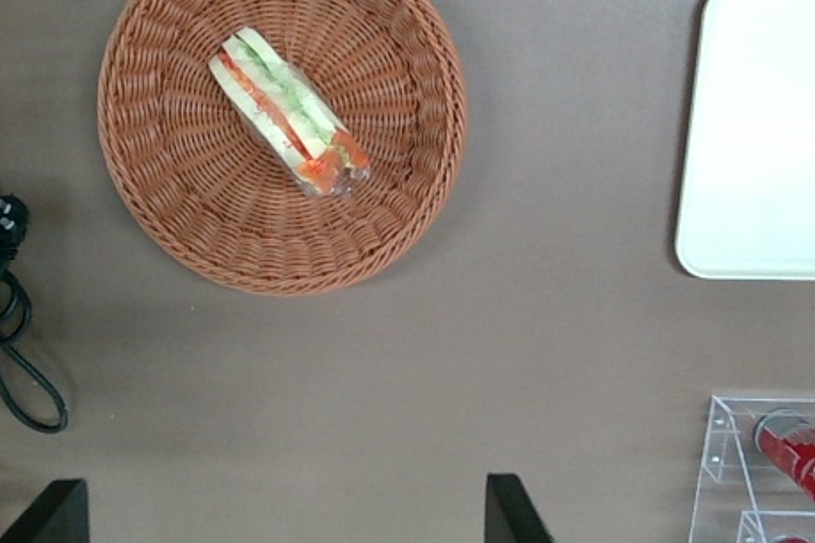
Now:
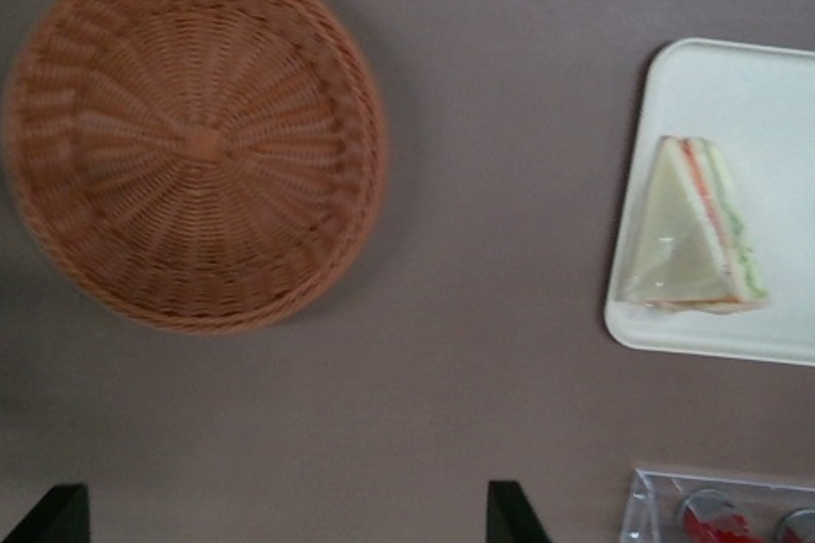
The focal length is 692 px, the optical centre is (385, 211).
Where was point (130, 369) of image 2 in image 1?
[224, 339]
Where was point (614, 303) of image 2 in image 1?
[683, 237]
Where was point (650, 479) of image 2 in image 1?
[727, 404]
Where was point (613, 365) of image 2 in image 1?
[684, 297]
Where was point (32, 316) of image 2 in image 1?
[127, 295]
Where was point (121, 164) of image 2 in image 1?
[207, 140]
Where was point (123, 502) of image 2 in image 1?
[224, 470]
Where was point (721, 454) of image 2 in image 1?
[792, 375]
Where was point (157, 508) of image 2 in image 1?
[257, 472]
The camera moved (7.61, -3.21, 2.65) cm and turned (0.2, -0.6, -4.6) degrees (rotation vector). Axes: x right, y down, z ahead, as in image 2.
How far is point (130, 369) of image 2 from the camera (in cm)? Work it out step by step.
Match in image 1: (224, 339)
Lens distortion: small
Corrected for the turn = (224, 339) rotated by (-0.2, 0.6, 4.6) degrees = (222, 328)
Shift in x = 222 - 130 = 92 px
Pixels from centre = 222 - 385 = -163 px
Depth = (focal length * move right - pixels from centre * move ahead) / shift = (692 * 7.61 - (-163) * 2.65) / 92 = (5266.12 - (-431.95)) / 92 = 5698.07 / 92 = 61.9 cm
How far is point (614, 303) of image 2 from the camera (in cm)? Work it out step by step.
Match in image 1: (683, 237)
Lens distortion: small
Corrected for the turn = (683, 237) rotated by (-0.2, 0.6, 4.6) degrees = (689, 264)
Shift in x = 689 - 614 = 75 px
Pixels from centre = 689 - 385 = 304 px
Depth = (focal length * move right - pixels from centre * move ahead) / shift = (692 * 7.61 - 304 * 2.65) / 75 = (5266.12 - 805.6) / 75 = 4460.52 / 75 = 59.5 cm
